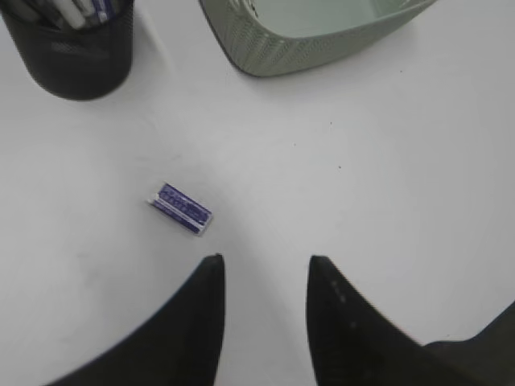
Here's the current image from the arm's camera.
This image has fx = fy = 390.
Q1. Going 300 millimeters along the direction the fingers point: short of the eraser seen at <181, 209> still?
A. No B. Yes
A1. A

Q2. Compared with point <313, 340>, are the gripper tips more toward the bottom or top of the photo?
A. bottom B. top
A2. B

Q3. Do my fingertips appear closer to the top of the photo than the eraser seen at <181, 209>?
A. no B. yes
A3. A

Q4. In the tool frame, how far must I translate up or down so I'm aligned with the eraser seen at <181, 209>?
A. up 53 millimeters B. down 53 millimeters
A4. B

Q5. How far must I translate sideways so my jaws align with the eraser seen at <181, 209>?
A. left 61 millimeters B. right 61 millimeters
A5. A

